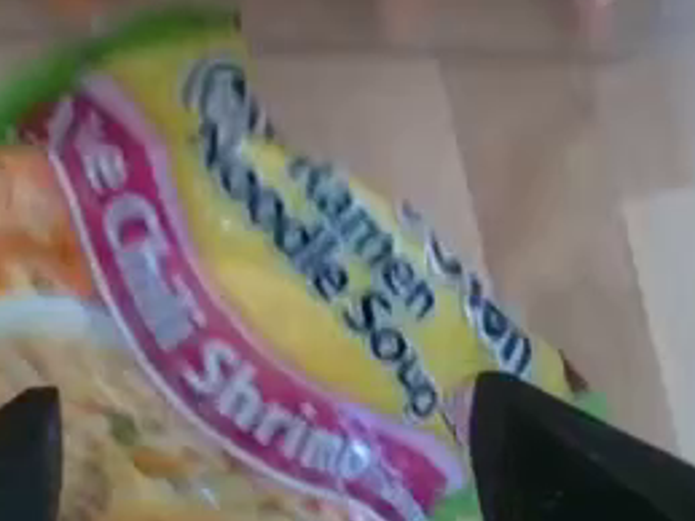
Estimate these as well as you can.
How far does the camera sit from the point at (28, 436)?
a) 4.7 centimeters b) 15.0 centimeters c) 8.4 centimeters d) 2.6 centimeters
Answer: c) 8.4 centimeters
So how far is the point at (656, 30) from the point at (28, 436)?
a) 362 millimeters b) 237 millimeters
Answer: b) 237 millimeters
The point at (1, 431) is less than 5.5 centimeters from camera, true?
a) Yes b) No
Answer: b) No
